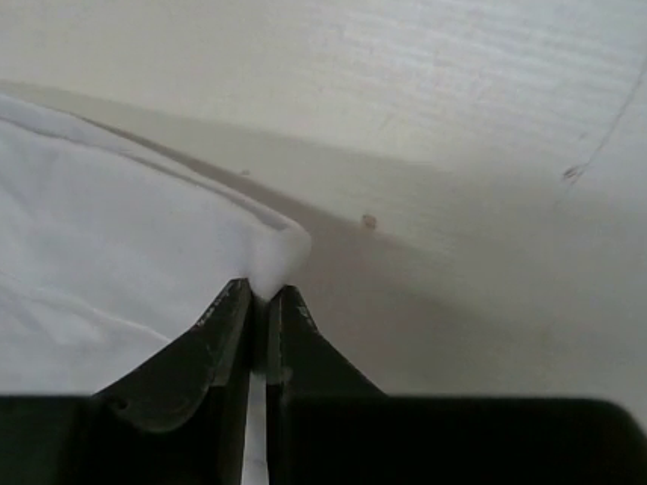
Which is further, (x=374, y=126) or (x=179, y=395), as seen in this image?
(x=374, y=126)

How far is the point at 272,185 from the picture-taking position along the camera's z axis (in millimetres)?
244

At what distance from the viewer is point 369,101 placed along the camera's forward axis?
228mm

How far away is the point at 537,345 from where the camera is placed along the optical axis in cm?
22.3

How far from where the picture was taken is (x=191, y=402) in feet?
0.246

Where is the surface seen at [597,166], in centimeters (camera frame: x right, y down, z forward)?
(9.4, -2.6, 20.8)

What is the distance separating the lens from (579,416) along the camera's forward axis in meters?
0.036

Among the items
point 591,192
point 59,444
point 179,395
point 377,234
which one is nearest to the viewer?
point 59,444

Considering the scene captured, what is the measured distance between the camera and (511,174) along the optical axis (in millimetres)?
217

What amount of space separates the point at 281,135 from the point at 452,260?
0.084m

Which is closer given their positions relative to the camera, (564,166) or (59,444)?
(59,444)

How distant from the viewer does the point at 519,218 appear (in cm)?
21.8

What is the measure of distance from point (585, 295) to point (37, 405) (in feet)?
0.696

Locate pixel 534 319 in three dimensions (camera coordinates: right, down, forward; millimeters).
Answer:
(77, 28, 222)

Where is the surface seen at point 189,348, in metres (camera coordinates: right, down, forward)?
(-0.022, 0.018, 0.098)

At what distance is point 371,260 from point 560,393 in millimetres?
85

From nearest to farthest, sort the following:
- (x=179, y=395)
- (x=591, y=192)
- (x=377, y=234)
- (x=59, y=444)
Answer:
(x=59, y=444)
(x=179, y=395)
(x=591, y=192)
(x=377, y=234)

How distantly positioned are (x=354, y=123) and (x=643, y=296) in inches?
4.71

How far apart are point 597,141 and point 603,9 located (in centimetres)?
4.3

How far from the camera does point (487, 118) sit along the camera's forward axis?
21.6cm

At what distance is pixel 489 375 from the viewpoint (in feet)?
0.753

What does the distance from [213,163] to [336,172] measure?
0.054 metres
